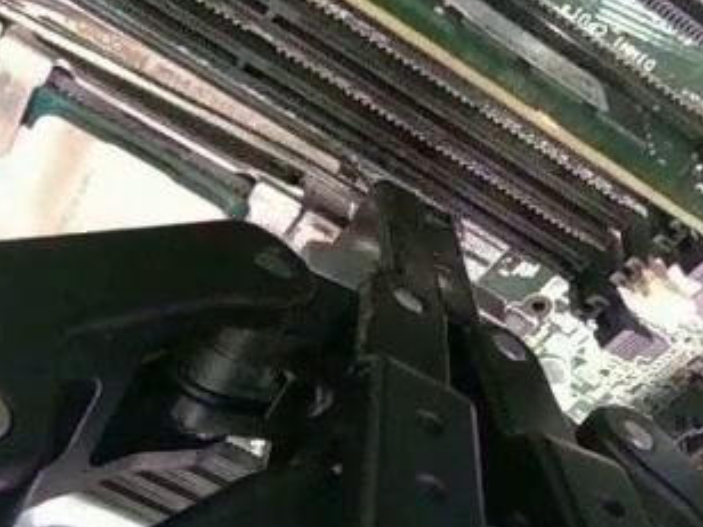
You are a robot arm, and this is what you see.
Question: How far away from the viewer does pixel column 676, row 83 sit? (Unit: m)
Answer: 0.148m.

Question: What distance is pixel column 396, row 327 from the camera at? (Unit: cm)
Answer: 11.2cm.

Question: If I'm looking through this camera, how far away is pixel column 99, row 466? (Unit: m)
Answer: 0.099m.

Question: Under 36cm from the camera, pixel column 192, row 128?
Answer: Yes.

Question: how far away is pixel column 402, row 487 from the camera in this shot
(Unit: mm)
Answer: 79mm.

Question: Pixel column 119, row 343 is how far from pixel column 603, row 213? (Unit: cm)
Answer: 9.8cm.

